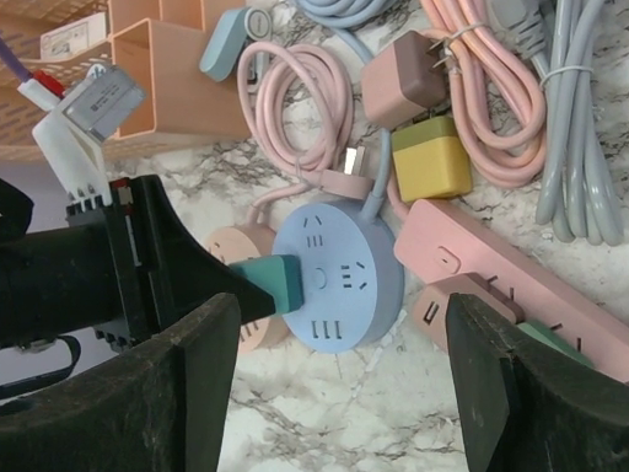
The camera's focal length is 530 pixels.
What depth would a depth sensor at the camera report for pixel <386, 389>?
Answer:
About 15.0 inches
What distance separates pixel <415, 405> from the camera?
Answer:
About 14.3 inches
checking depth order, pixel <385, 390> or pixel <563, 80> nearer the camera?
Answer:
Pixel <563, 80>
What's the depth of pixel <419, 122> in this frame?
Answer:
About 12.3 inches
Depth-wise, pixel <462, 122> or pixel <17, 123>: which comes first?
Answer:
Pixel <462, 122>
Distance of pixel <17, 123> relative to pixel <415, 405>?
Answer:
About 21.5 inches
